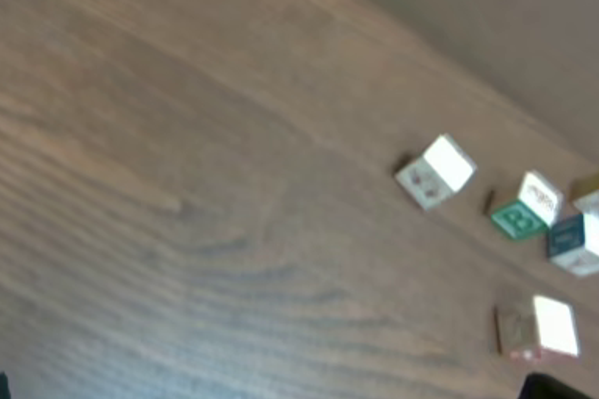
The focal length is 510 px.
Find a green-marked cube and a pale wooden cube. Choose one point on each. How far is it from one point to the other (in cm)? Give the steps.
Green-marked cube: pixel (524, 207), depth ≈ 33.7 cm
Pale wooden cube: pixel (434, 179), depth ≈ 31.9 cm
Offset in the image plane ≈ 7.0 cm
Depth offset = 33.7 - 31.9 = 1.8 cm
Distance = sqrt(offset in the image plane^2 + depth offset^2) = sqrt(7.0^2 + 1.8^2) = 7.2 cm
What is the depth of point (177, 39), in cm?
31.8
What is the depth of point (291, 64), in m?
0.348
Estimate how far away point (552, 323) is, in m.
0.296
